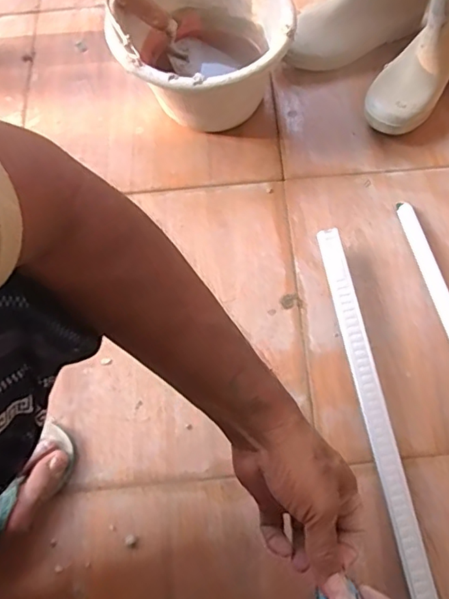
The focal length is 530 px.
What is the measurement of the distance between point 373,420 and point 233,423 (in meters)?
0.26

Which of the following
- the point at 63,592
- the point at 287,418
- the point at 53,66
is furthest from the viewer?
the point at 53,66

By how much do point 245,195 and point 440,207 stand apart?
282 millimetres

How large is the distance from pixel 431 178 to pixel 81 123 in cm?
54.5

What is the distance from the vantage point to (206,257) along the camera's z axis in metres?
0.73

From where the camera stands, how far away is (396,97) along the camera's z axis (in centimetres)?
72.4

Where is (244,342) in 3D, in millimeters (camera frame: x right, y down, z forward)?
(16, 31, 408)

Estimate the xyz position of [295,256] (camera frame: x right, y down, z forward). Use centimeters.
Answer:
(9.9, -6.1, 72.0)

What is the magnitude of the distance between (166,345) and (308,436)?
13.4cm

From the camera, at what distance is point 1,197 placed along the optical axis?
0.894 feet

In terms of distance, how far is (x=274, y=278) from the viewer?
0.71 metres

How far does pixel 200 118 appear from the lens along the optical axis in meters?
0.76

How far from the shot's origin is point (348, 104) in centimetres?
79.8

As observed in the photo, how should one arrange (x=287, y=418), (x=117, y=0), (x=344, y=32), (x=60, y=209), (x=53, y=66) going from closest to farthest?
(x=60, y=209), (x=287, y=418), (x=117, y=0), (x=344, y=32), (x=53, y=66)

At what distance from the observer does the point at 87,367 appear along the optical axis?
2.273 ft

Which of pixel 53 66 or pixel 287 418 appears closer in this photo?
pixel 287 418

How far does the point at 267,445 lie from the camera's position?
41.4 centimetres

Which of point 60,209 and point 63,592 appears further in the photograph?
point 63,592

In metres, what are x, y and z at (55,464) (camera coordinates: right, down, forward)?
(-0.189, 0.184, 0.638)

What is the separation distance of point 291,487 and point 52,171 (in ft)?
0.91

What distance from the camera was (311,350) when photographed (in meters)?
0.68

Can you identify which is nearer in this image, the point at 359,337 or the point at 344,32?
the point at 359,337

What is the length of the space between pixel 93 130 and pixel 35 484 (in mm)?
507
